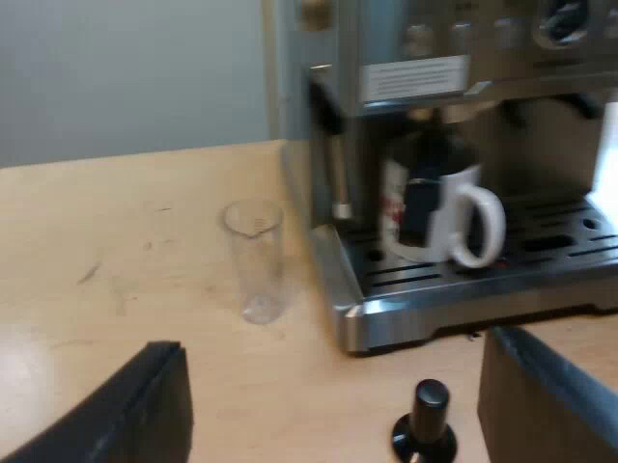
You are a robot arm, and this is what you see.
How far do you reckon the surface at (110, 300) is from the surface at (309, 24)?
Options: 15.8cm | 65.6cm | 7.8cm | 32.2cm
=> 32.2cm
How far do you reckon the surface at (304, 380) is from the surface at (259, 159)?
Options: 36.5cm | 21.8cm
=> 36.5cm
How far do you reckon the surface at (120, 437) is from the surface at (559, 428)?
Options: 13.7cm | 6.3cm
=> 6.3cm
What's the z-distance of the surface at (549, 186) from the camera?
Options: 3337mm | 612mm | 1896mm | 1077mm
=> 612mm
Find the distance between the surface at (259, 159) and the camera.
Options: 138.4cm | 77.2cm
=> 77.2cm
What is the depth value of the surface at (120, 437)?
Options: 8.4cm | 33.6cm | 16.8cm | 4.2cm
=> 8.4cm
